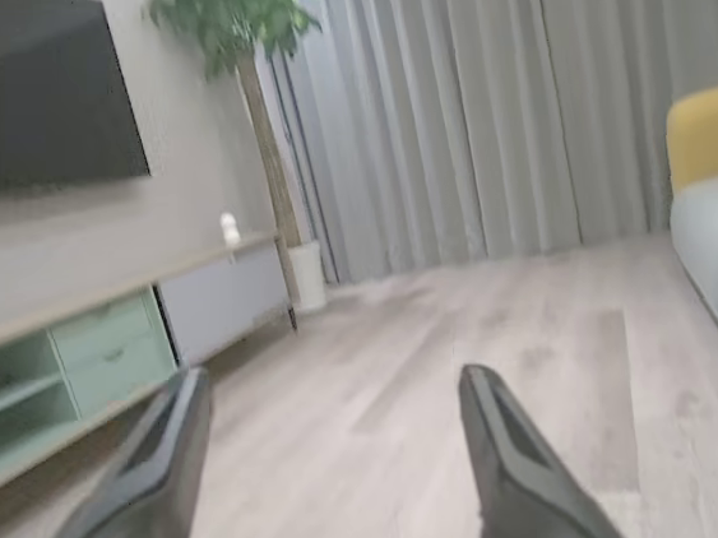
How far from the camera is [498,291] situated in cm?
291.3

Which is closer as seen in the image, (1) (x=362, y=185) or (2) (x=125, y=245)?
(2) (x=125, y=245)

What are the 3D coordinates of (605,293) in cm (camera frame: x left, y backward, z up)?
(-95.8, -246.7, -10.0)

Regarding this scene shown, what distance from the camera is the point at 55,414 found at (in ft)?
5.92

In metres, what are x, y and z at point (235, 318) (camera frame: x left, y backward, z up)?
(0.515, -2.570, -0.205)

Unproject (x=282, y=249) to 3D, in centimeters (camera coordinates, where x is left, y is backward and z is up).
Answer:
(37.6, -306.8, 9.4)

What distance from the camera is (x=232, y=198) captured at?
3.39 meters

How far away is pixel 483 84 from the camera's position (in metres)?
3.60

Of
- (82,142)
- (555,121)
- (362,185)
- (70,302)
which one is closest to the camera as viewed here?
(70,302)

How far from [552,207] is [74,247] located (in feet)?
8.22

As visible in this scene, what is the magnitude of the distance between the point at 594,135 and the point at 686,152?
943 mm

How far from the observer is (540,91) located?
3497 millimetres

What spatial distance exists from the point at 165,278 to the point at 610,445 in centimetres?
155.1

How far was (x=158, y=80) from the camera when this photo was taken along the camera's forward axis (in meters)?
2.98

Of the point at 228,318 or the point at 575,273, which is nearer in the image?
the point at 228,318

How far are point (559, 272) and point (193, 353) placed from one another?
178.2cm

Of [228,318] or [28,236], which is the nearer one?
[28,236]

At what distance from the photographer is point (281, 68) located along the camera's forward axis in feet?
13.06

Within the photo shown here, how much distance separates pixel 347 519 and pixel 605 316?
52.95 inches

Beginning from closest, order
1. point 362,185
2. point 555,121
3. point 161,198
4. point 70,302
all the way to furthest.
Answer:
point 70,302, point 161,198, point 555,121, point 362,185

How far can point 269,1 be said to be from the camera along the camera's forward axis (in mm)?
3076

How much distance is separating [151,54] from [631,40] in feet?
7.81

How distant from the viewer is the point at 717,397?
1439 millimetres
